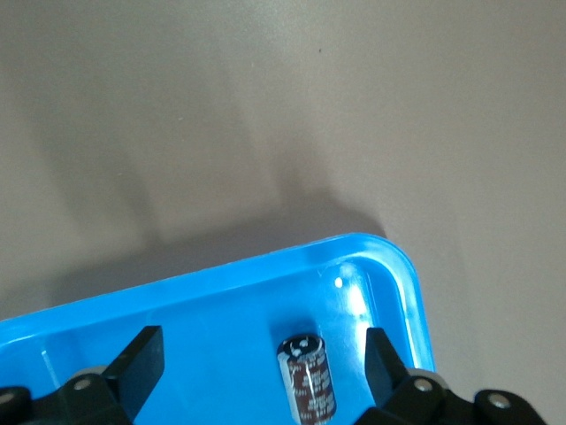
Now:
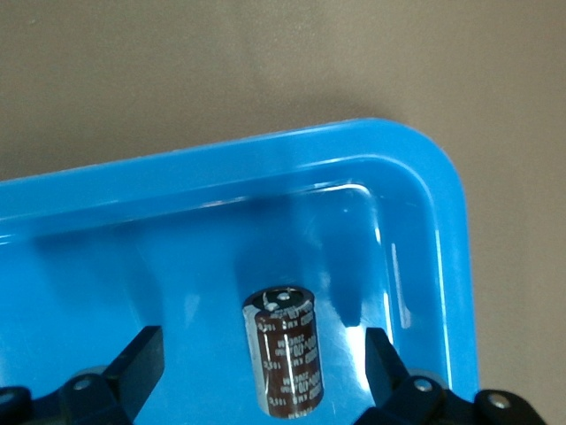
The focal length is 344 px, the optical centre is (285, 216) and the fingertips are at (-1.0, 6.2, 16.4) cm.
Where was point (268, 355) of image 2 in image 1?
[297, 386]
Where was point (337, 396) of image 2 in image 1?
[346, 406]
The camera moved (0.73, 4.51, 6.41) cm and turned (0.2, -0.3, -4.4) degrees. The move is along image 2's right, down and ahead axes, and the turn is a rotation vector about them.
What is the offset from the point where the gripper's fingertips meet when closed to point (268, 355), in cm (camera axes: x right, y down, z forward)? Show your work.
Same point in image 1: (297, 386)
Lens distortion: small
With the camera's turn undone = (297, 386) rotated by (-0.2, 0.3, 4.4) degrees = (286, 388)
Disparity in y = 388 - 355 = 33 px
Pixels from centre = 388 - 216 = 172 px
Depth = (focal length * move down - pixels from centre * move ahead) / disparity = (344 * 4.51 - 172 * 6.41) / 33 = (1551.44 - 1102.52) / 33 = 448.92 / 33 = 13.6 cm
Right of the camera = (x - centre x) * depth / focal length = (268 - 285) * 13.6 / 344 = -0.7 cm
Down from the camera = (y - centre y) * depth / focal length = (355 - 216) * 13.6 / 344 = 5.5 cm
From the fingertips = (right, down, depth) - fingertips = (-0.7, 5.5, 13.6) - (-1.0, 6.2, 16.4) = (0.3, -0.7, -2.8) cm
Between the fingers? maybe
